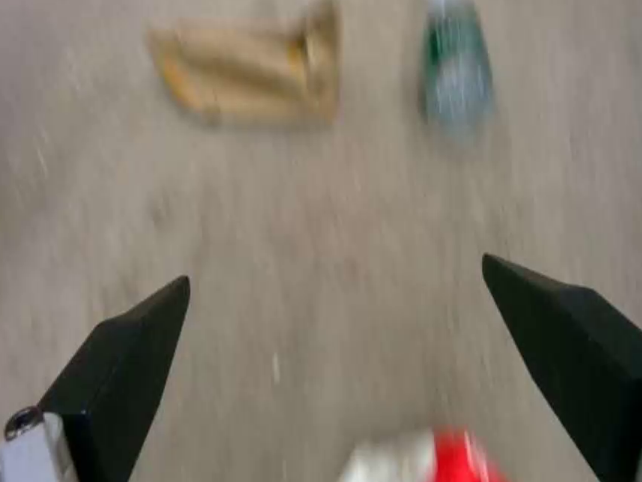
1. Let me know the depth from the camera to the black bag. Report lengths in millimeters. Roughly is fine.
I'd need a view that shows the black bag, and this one doesn't.
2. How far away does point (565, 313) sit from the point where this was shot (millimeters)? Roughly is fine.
92 millimeters
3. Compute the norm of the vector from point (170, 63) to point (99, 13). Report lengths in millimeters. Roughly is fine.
131 millimeters
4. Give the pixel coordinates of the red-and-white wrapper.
(435, 477)
